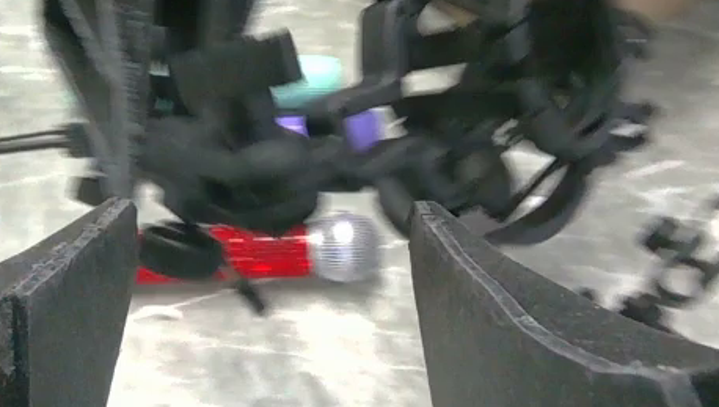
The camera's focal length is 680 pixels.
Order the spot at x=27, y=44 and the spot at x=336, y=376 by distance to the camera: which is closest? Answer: The spot at x=336, y=376
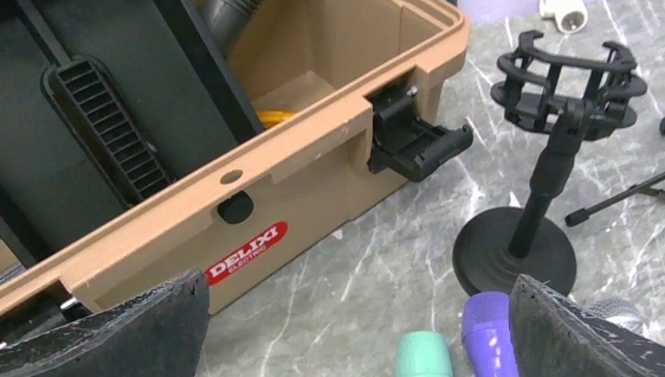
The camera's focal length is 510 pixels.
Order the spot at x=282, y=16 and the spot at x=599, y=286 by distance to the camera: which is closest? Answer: The spot at x=599, y=286
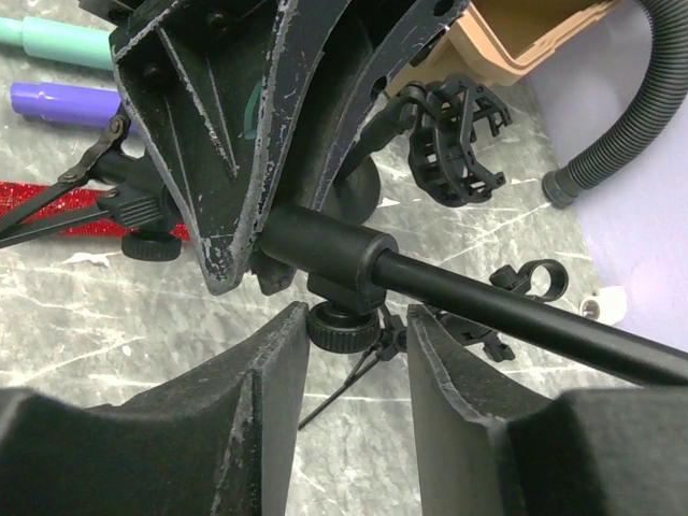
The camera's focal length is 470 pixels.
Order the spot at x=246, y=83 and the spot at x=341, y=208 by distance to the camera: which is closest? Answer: The spot at x=246, y=83
